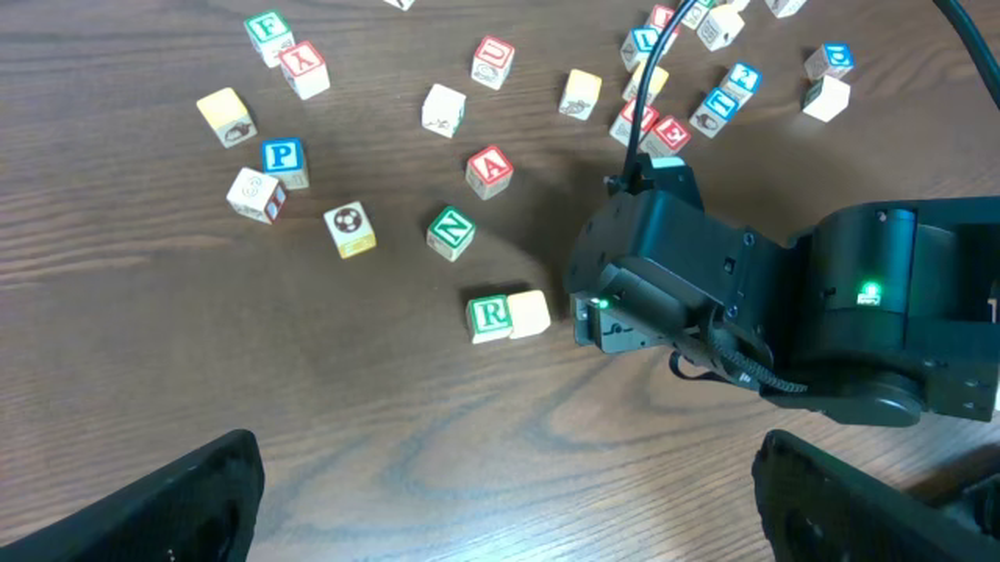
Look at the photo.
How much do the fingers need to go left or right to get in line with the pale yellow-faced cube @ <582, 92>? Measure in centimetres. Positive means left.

-7.3

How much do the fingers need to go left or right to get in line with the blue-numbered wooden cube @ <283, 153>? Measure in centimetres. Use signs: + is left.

+17.6

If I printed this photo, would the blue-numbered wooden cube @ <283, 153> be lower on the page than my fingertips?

no

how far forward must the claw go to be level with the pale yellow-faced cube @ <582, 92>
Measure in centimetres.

43.1

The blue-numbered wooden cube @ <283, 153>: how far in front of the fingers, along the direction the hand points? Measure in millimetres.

336

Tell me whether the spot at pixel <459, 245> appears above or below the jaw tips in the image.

above

